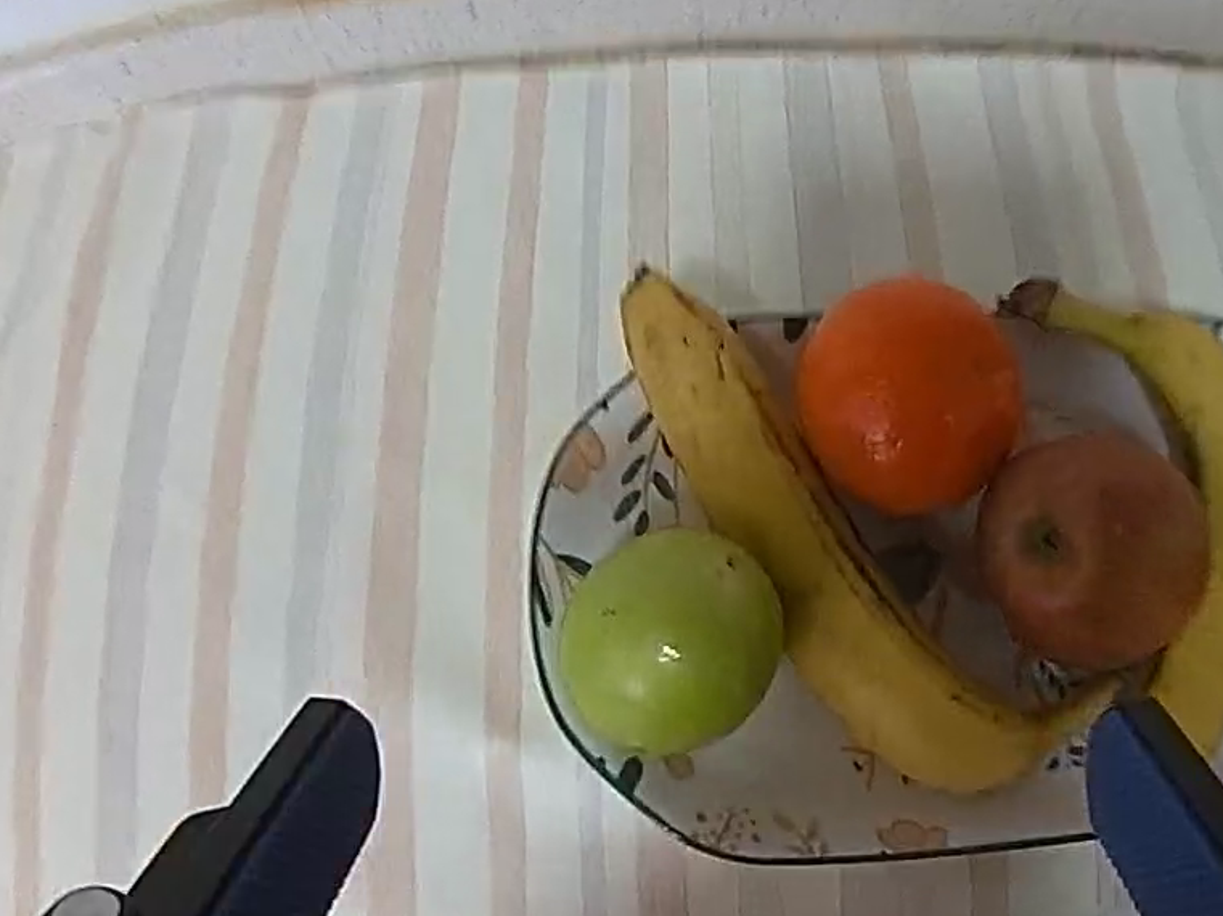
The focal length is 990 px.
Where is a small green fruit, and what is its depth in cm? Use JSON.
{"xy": [670, 643], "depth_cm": 22.6}
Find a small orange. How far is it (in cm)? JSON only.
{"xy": [912, 381], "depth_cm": 24.6}
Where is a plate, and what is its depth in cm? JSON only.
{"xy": [786, 788], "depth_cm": 26.2}
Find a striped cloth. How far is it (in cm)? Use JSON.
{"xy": [161, 425], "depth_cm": 31.1}
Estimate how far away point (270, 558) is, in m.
0.30
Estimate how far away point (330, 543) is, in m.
0.30
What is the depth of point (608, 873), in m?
0.27
